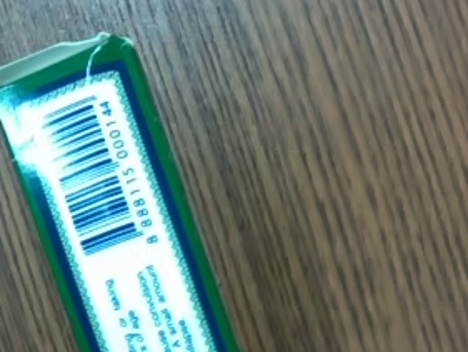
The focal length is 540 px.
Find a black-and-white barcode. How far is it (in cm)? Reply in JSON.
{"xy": [99, 206], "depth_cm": 8.2}
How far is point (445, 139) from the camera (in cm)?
12.0
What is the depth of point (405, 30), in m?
0.12
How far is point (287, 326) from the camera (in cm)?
12.0
